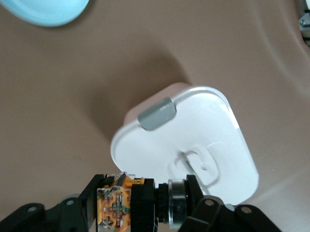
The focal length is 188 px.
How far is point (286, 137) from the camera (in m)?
0.59
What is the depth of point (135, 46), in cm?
41.1
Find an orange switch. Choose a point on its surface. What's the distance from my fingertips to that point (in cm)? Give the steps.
Where the fingertips would meet: pixel (144, 188), depth ≈ 16.4 cm
Orange switch: pixel (116, 207), depth ≈ 12.7 cm
Forward = object depth − fingertip depth = 12.7 − 16.4 = -3.7 cm
Right of the fingertips ≈ -1.7 cm
Down from the fingertips ≈ -0.2 cm
Total distance = √(forward² + right² + down²) = √((-3.7)² + (-1.7)² + (-0.2)²) = 4.1 cm
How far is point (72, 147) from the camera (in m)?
0.49
